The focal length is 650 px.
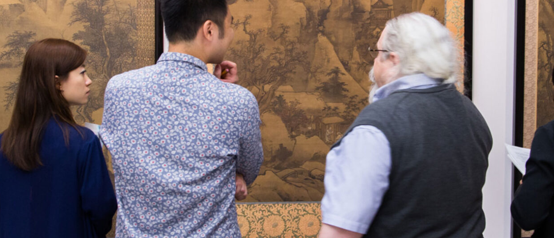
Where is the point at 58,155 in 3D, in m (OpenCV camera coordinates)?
(-0.61, 0.10, 1.86)

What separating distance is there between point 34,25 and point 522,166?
2.35 m

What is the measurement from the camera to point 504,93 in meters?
3.27

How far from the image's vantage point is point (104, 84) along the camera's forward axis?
127 inches

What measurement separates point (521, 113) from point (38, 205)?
2.34 m

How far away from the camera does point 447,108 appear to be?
152cm

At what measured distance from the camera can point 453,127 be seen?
4.97ft

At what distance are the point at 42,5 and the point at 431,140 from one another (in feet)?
7.74

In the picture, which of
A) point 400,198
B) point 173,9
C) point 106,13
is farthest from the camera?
point 106,13

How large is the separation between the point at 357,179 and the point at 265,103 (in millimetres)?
1820

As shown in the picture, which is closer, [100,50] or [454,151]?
[454,151]

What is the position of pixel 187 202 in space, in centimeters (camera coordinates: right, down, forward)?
(-22, 21, 164)

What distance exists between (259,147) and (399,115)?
0.46 metres

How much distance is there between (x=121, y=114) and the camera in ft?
5.53

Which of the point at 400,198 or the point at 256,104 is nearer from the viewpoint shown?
the point at 400,198

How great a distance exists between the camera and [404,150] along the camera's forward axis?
146 centimetres

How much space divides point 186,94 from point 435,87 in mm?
625

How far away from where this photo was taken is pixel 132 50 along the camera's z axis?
323 centimetres

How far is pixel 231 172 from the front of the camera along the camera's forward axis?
1728 millimetres

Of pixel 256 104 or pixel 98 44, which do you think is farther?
pixel 98 44

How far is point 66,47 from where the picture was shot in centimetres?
196

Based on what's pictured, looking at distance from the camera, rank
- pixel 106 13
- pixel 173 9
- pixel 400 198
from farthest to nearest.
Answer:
pixel 106 13
pixel 173 9
pixel 400 198

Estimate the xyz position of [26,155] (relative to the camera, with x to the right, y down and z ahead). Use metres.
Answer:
(-0.68, 0.10, 1.83)
